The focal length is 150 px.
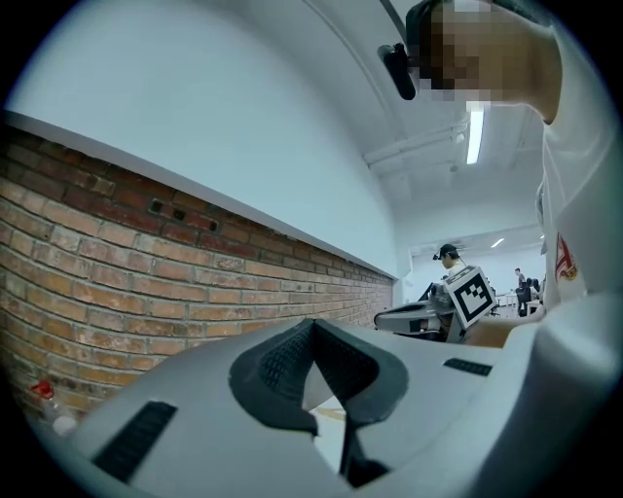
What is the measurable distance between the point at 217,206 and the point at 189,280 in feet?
0.887

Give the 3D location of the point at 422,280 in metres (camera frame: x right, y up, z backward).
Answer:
(3.990, -1.141, -4.433)

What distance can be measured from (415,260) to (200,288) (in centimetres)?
614.3

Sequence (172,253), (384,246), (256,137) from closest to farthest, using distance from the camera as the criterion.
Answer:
(172,253), (256,137), (384,246)

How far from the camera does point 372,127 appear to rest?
1484 millimetres

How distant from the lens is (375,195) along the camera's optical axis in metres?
1.768

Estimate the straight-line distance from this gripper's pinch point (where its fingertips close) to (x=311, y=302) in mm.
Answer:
726

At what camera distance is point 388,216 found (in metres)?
2.352

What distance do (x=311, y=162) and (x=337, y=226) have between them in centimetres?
37.6

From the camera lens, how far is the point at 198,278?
396mm

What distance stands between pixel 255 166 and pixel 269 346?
533mm

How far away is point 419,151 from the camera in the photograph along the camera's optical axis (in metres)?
1.356

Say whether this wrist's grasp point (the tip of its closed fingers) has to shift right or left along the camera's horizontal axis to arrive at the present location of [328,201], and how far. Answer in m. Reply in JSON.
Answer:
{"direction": "right", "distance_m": 0.092}

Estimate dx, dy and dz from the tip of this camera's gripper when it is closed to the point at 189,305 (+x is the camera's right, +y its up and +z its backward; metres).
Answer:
(-0.379, -0.123, -0.250)

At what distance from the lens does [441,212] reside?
2.306m

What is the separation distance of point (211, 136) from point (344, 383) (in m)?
0.585

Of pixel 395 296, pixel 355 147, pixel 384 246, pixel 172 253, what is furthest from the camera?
pixel 395 296

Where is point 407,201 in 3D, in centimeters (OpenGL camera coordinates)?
(208.7, 101.2, -276.6)

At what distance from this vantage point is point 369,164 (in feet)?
5.687

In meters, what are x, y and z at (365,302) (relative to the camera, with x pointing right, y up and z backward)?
(0.559, -0.555, -1.398)

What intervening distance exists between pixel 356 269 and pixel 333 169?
872 mm

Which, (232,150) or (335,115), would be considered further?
(335,115)

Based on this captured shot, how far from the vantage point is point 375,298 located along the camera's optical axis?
167.4cm

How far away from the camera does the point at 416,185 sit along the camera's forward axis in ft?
8.007

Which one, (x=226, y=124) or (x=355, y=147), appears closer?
(x=226, y=124)

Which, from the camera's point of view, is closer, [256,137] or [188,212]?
[188,212]

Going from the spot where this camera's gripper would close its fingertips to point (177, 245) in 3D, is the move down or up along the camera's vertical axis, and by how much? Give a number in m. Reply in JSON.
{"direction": "up", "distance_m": 0.063}
